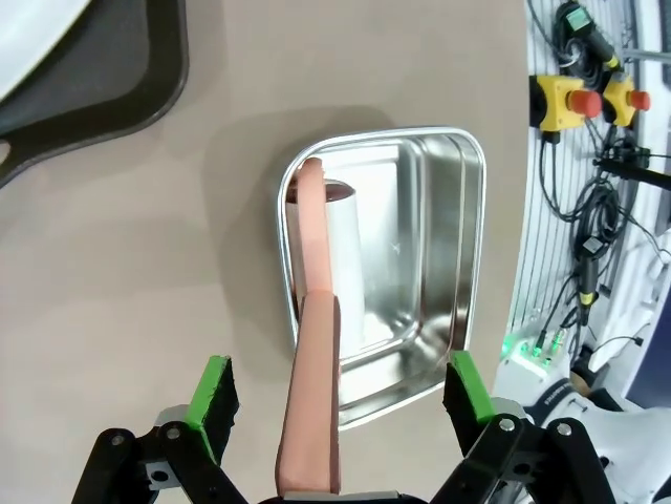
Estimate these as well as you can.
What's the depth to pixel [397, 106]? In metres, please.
0.236 m.
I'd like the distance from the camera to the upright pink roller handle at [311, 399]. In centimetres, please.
12.1 cm.
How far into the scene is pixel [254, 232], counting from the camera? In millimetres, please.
227 mm.
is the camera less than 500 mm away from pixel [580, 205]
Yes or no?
No.
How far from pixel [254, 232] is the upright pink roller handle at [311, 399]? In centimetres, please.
13.0 cm.
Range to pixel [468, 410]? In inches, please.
4.4 in.
